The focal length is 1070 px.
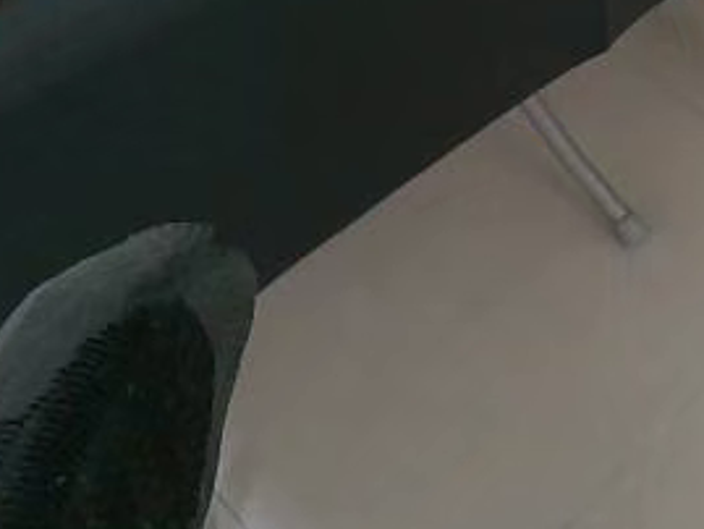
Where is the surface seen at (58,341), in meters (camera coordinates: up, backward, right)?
(-0.005, -0.079, -0.020)

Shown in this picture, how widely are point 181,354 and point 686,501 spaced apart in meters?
0.830

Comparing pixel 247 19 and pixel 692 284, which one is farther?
pixel 692 284

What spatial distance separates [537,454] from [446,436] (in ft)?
0.255

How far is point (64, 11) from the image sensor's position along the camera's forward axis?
0.186m

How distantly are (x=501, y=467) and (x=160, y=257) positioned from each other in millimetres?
831

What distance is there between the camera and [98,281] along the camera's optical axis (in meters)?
0.087

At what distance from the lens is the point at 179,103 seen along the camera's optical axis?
0.682 ft

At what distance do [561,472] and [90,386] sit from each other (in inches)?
33.10

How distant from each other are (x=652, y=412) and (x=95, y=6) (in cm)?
77.2

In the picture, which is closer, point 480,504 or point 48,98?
point 48,98

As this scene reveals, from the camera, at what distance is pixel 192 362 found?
90 millimetres

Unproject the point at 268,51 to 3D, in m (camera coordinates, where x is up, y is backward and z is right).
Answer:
(0.042, -0.211, -0.016)

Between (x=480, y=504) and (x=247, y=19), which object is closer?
(x=247, y=19)

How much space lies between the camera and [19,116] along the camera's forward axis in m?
0.190

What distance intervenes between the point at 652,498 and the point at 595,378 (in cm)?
10.8

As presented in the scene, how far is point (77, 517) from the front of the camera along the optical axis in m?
0.074

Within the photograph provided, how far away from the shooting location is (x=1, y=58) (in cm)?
18.4

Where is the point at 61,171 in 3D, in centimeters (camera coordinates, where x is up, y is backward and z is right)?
(1.7, -20.3, -5.1)

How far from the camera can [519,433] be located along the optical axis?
2.956 feet

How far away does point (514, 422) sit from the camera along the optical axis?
2.973 ft
